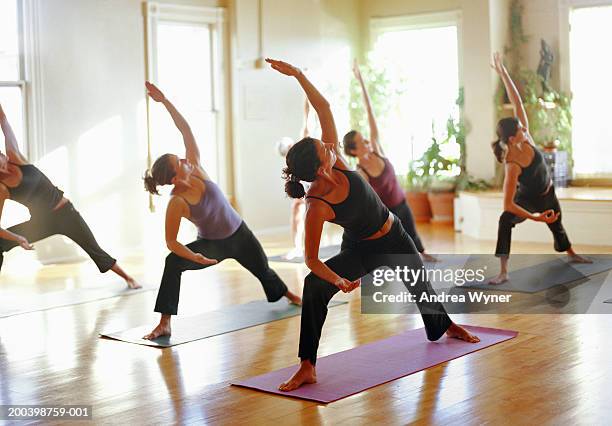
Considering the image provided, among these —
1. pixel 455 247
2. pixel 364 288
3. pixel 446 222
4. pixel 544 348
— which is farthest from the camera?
pixel 446 222

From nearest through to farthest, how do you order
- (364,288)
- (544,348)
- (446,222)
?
(544,348) < (364,288) < (446,222)

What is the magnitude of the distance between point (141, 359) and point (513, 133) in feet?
9.27

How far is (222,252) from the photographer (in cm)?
511

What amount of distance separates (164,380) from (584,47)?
694cm

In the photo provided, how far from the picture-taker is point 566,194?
856 cm

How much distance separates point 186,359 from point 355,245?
100 centimetres

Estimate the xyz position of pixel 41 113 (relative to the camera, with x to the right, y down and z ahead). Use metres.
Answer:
(-2.16, -0.81, 7.71)

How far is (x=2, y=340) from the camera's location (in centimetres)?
491

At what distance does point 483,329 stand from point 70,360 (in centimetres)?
205

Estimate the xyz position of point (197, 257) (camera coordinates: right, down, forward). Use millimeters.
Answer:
(-546, 224, 4750)

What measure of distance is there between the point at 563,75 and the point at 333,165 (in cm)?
645

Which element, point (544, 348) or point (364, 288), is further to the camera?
point (364, 288)

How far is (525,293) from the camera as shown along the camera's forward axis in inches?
225

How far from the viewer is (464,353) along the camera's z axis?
430cm

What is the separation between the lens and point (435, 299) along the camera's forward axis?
432 cm

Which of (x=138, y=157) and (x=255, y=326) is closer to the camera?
(x=255, y=326)

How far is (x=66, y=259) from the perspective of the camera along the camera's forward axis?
798 centimetres

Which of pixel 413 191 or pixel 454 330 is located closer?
pixel 454 330

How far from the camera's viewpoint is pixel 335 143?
412 centimetres

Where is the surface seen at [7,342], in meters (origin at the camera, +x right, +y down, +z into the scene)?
(-1.54, 0.67, 4.86)

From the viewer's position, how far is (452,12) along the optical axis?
33.0 ft

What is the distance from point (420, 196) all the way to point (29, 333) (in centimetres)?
582
